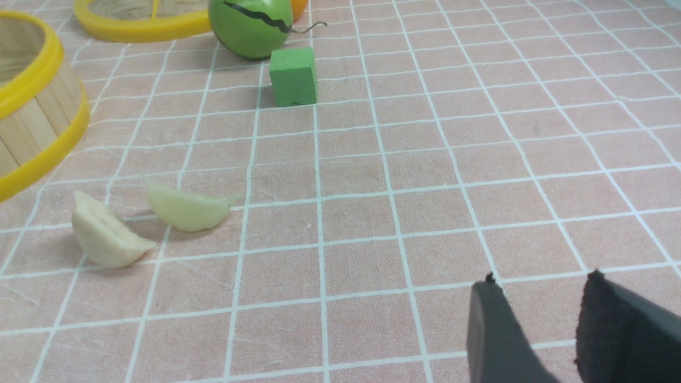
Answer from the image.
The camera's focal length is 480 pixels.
In camera coordinates, the spot at (349, 244) has a depth of 0.292 m.
The spot at (287, 240) has a depth from the camera of 0.297 m.
The distance from the camera to the spot at (212, 348) is 0.248 m.
The estimated depth of the spot at (15, 194) from the camera is 0.344 m.
In camera coordinates, the spot at (526, 94) has a depth of 0.398 m.
Comparing the spot at (314, 170) with the spot at (19, 315), the nearer to the camera is the spot at (19, 315).
